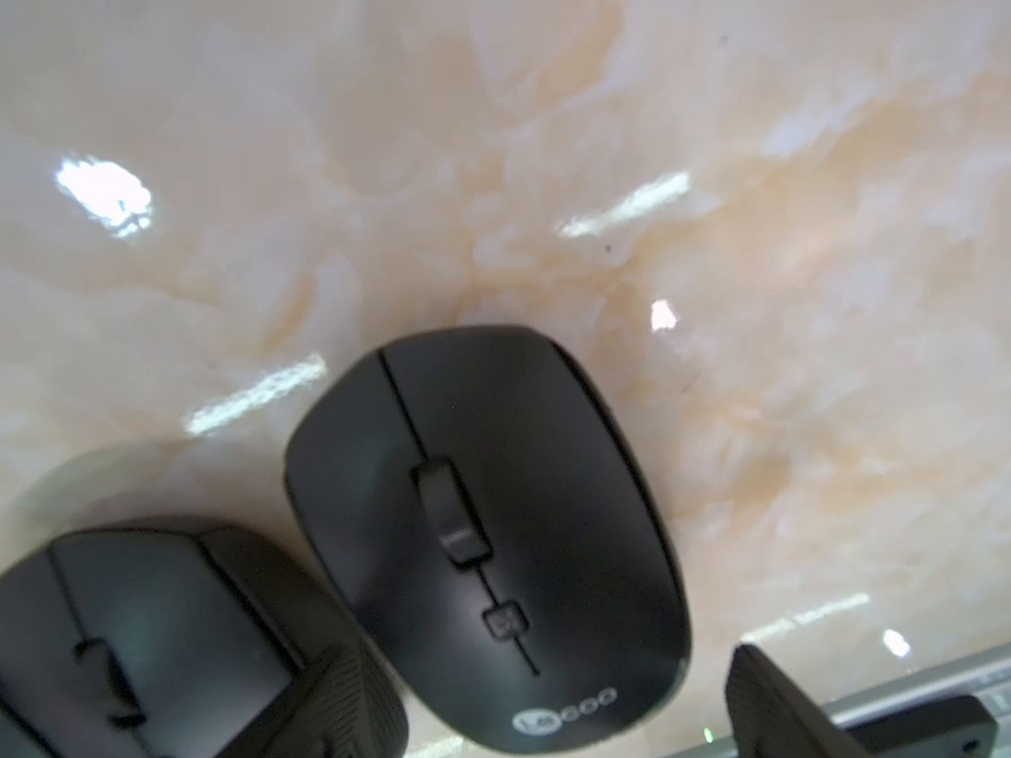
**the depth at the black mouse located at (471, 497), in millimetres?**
70 mm

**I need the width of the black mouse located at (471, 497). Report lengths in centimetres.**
5 cm

